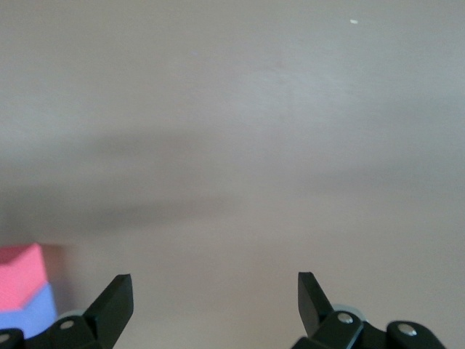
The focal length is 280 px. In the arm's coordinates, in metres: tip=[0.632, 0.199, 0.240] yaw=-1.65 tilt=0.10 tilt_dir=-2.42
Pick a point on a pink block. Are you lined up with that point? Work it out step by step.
Pink block: at (23, 275)
Where the gripper would land: (212, 186)
Error right in the image ≈ -0.244 m
Error up in the image ≈ -0.101 m
Image right, in the arm's axes = (cos(yaw), sin(yaw)) = (cos(-1.65), sin(-1.65)) = (-0.079, -0.997)
Image up, in the arm's axes = (-sin(yaw), cos(yaw)) = (0.997, -0.079)
Move = error right × image right + error up × image up = -0.244 × (-0.079, -0.997) + (-0.101) × (0.997, -0.079) = (-0.081, 0.251) m
New position = tip + move = (0.632, 0.199) + (-0.081, 0.251) = (0.551, 0.450) m
Distance to move = √((-0.081)² + 0.251²) = 0.264 m
Lined up (within 0.02 m)? 0.264 ≥ 0.02, so no
